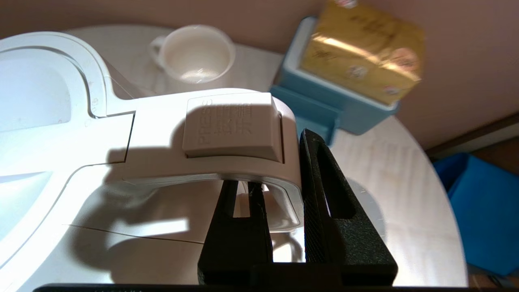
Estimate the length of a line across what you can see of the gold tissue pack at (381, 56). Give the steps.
Physical span ≈ 13.3 cm
Endpoints: (314, 28), (422, 74)
Span in pixels = √((422 − 314)² + (74 − 28)²) = 117 px
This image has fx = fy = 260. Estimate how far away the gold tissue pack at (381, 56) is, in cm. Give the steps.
Depth = focal length × physical span / span in pixels = 260 × 13.3 / 117 = 29.6 cm
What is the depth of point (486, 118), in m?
0.569
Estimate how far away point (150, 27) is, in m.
0.426
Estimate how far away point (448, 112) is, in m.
0.559
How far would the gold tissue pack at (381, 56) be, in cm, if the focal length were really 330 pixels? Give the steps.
Depth = focal length × physical span / span in pixels = 330 × 13.3 / 117 = 37.5 cm
